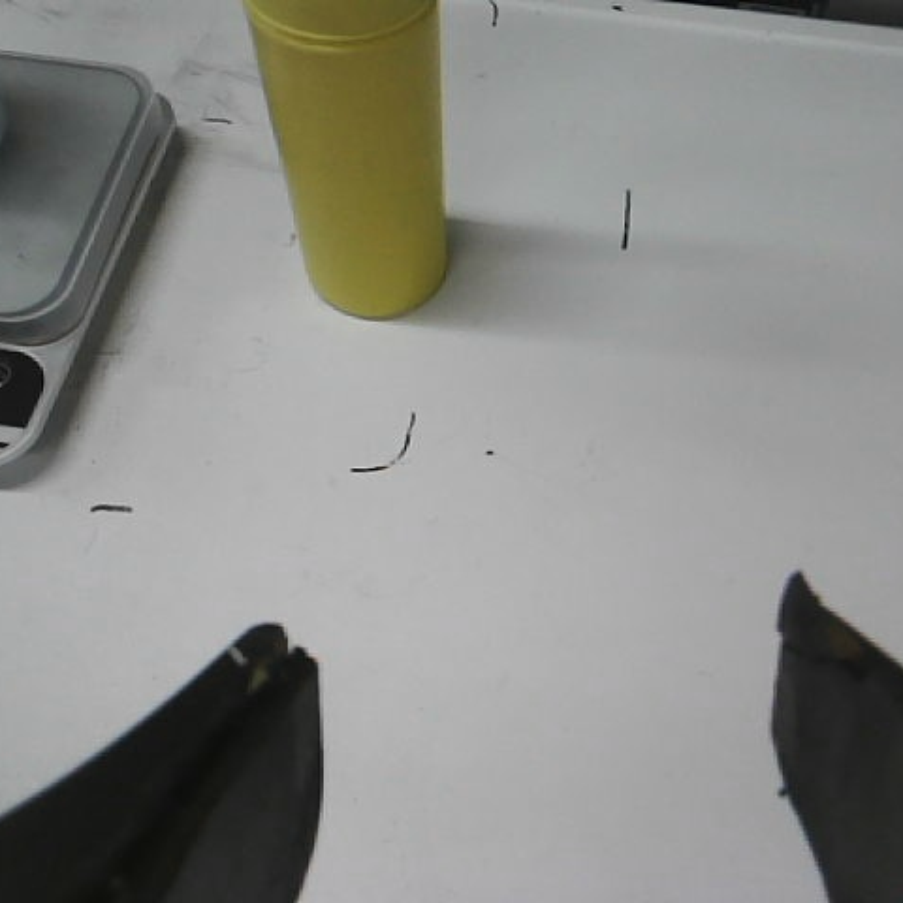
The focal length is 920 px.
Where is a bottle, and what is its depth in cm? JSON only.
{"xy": [362, 158], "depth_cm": 33.2}
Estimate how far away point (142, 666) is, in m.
0.334
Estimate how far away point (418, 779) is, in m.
0.319
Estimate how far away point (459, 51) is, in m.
0.505
